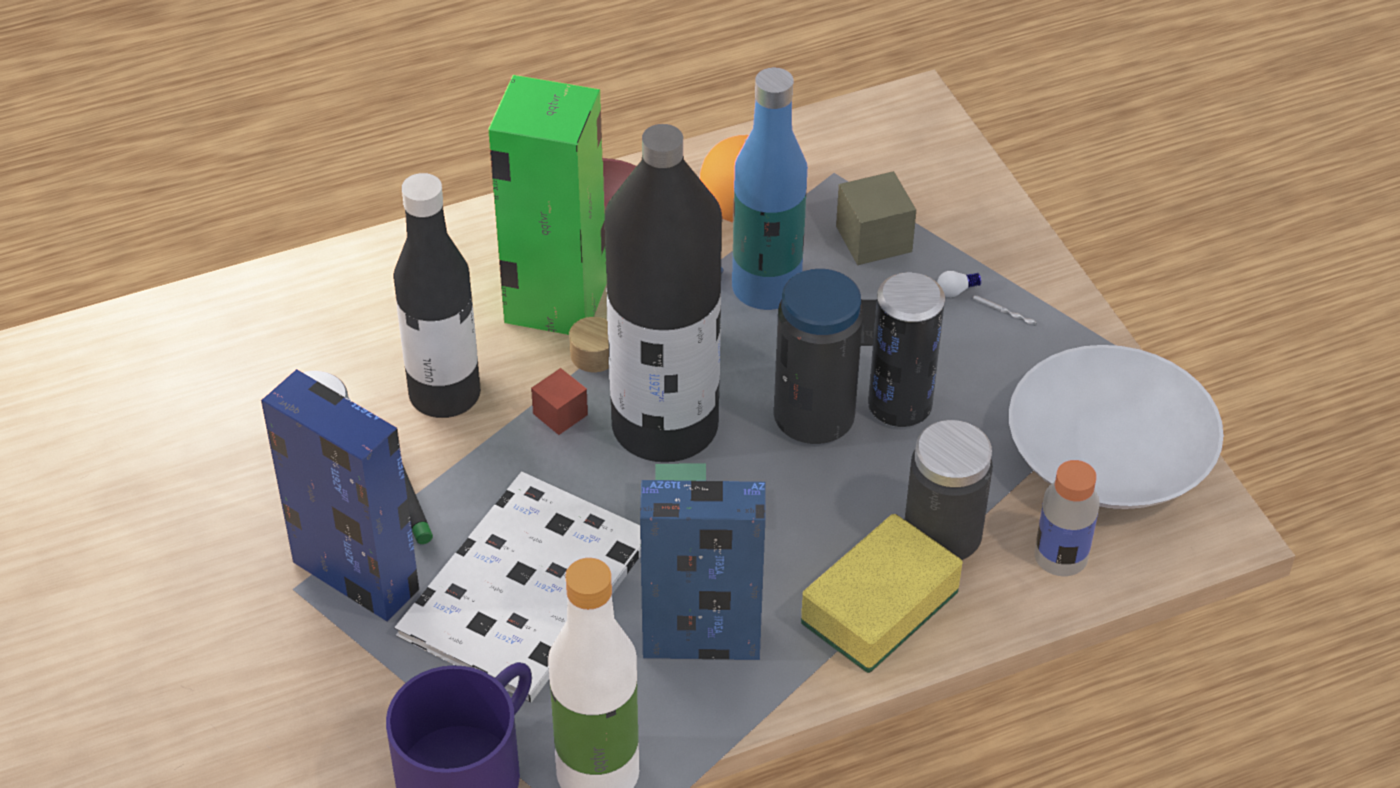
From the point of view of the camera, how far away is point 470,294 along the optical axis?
1879 millimetres

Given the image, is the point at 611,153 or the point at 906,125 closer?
the point at 906,125

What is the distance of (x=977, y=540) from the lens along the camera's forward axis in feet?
6.048

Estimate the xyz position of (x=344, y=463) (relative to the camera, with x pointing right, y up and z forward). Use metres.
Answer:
(-0.252, -0.049, 1.689)

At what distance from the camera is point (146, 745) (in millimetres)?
1738

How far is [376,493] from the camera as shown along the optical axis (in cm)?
170.8

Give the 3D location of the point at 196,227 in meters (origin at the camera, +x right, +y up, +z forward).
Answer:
(-0.635, 0.210, 3.001)

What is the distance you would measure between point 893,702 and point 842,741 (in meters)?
0.731

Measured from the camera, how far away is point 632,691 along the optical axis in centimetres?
162.9

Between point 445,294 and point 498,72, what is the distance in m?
1.402

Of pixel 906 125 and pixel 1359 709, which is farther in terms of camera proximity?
pixel 1359 709

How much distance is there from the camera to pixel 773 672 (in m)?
1.783

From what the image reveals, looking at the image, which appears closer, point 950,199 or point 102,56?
point 950,199

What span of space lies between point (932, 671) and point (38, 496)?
72.0cm

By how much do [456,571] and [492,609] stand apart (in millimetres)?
47

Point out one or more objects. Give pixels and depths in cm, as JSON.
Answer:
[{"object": "book", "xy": [517, 580], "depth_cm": 182.6}]

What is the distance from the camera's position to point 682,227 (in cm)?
174.1

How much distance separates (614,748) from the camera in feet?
5.434
